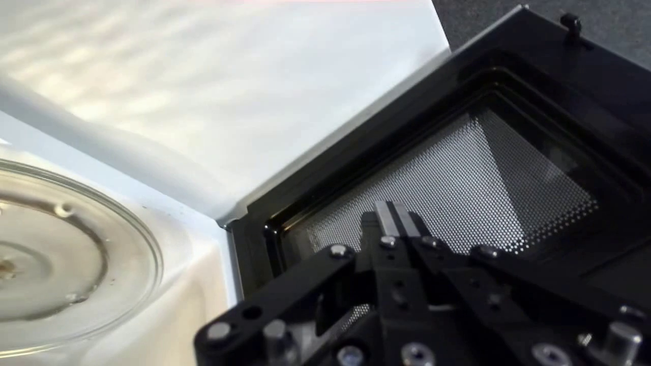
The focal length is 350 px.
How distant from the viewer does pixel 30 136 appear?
252 mm

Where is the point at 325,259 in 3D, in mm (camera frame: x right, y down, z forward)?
(2, 26, 116)

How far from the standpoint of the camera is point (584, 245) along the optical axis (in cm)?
21.8

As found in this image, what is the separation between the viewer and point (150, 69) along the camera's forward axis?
0.864ft

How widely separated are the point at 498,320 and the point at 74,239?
332 mm

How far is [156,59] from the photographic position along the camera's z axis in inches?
10.24

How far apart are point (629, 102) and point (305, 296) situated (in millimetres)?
260

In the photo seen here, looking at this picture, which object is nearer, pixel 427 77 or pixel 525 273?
pixel 525 273

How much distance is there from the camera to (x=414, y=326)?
0.078 m

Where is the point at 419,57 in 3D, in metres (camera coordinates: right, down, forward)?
(0.094, -0.118, 0.330)

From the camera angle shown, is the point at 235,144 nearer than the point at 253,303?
No

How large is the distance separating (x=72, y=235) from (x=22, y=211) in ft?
0.134

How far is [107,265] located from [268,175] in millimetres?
174

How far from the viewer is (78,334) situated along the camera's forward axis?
37.3 centimetres

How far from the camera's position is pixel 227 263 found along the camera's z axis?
1.153 feet

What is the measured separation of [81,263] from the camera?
1.041ft

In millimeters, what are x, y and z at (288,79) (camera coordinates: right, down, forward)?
(-28, -90, 305)

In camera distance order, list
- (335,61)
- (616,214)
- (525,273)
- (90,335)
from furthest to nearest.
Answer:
(90,335)
(335,61)
(616,214)
(525,273)

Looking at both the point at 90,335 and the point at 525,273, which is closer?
the point at 525,273

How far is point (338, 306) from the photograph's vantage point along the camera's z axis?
4.59 inches

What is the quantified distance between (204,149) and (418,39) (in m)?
0.221

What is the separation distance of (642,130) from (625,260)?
0.083 meters

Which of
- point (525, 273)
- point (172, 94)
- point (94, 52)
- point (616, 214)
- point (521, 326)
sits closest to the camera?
point (521, 326)
